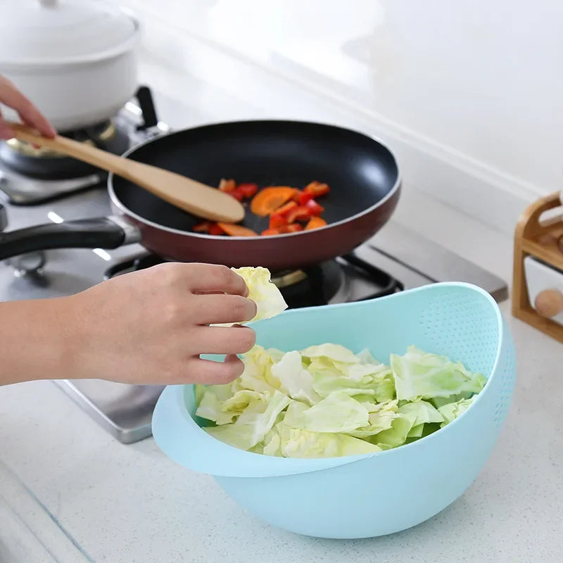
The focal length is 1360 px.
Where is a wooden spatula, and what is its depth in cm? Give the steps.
Location: (146, 178)
Endpoints: (10, 125), (243, 216)
Size in pixels = √((243 − 10)² + (216 − 125)²) = 250 px
Real size ≈ 23.2 cm
Distance from the camera = focal length × real size / size in pixels = 1360 × 23.2 / 250 = 126.2 cm
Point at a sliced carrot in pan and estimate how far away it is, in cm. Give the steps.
Location: (271, 199)
Endpoints: (250, 210), (294, 188)
Size in pixels = √((294 − 250)² + (210 − 188)²) = 49 px
Real size ≈ 4.7 cm
Distance from the camera = focal length × real size / size in pixels = 1360 × 4.7 / 49 = 130.4 cm
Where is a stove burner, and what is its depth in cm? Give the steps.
Location: (298, 281)
Endpoints: (108, 268), (402, 287)
Size in pixels = √((402 − 108)² + (287 − 268)²) = 295 px
Real size ≈ 26.6 cm
Distance from the camera = focal length × real size / size in pixels = 1360 × 26.6 / 295 = 122.6 cm
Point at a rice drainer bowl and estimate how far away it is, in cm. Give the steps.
Location: (364, 474)
Endpoints: (226, 488), (513, 345)
Size in pixels = √((513 − 226)² + (488 − 345)²) = 321 px
Real size ≈ 22.0 cm
Distance from the camera = focal length × real size / size in pixels = 1360 × 22.0 / 321 = 93.2 cm
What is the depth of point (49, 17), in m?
1.422
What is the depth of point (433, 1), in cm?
130.5
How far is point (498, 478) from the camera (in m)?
1.014
